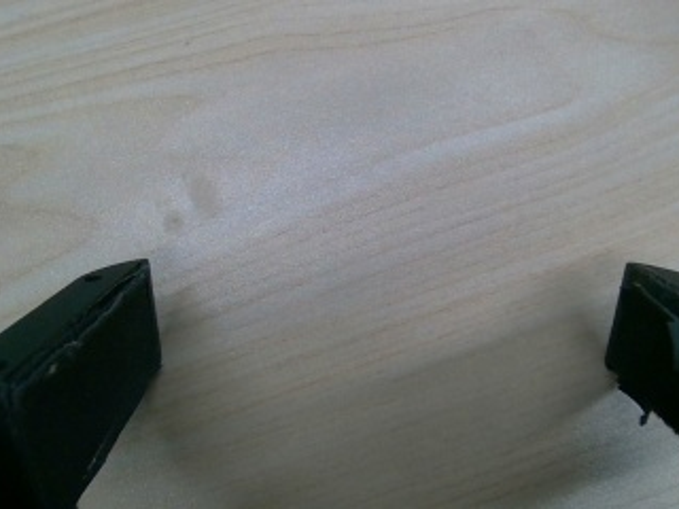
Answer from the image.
Let me know whether the surface at column 497, row 191 is farther from the camera than 18 centimeters.
Answer: No.
Along the viewing direction, how far away is the surface at column 151, row 404?
Answer: Approximately 9.5 centimeters.
Looking at this photo, what's the depth of the surface at column 597, row 357?
Answer: Approximately 9.7 centimeters.
